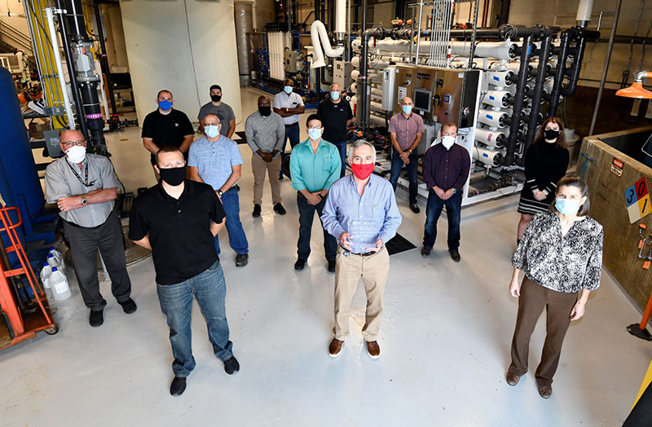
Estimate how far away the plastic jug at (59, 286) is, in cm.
412.1
